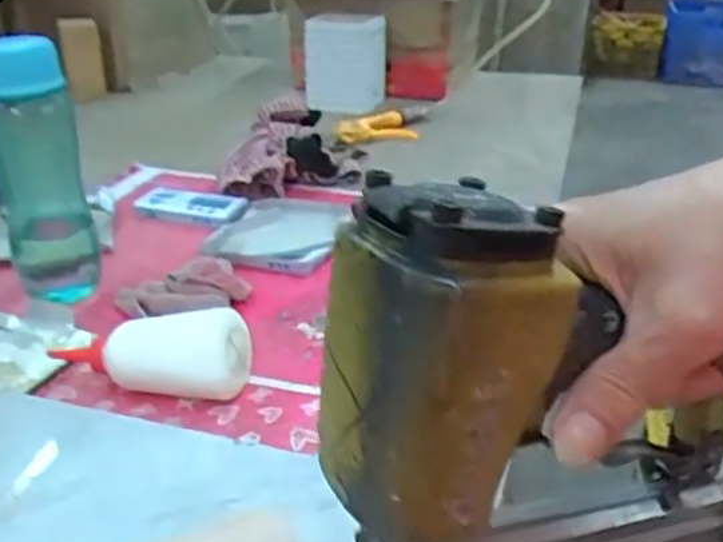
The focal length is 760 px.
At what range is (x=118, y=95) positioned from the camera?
4.542ft

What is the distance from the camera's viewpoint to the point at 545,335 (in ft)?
0.718

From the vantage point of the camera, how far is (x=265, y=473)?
0.475m

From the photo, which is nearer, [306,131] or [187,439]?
[187,439]

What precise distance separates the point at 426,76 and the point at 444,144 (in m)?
0.237

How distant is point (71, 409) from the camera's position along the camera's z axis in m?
0.521

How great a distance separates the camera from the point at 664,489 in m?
0.325

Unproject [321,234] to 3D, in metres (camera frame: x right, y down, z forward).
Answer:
(-0.042, -0.039, 0.807)

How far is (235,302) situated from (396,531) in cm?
48.9

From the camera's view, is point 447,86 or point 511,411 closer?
point 511,411

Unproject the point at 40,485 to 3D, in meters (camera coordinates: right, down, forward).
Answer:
(-0.196, 0.131, 0.463)

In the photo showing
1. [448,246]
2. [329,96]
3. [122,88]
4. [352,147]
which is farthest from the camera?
[122,88]

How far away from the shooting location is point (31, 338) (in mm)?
646

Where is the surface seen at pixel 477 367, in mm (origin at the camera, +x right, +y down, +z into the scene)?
(31, 26, 207)

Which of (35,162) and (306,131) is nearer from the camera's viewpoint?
(35,162)

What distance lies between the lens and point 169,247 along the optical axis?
0.839 meters

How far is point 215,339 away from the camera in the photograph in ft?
1.812

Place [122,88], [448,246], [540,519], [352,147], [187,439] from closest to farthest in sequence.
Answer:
[448,246]
[540,519]
[187,439]
[352,147]
[122,88]

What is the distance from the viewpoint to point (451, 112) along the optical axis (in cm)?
126.3

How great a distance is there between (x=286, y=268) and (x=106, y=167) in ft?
2.519

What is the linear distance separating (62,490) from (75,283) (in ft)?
1.006

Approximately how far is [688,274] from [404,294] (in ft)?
0.333

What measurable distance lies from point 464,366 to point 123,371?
415 millimetres
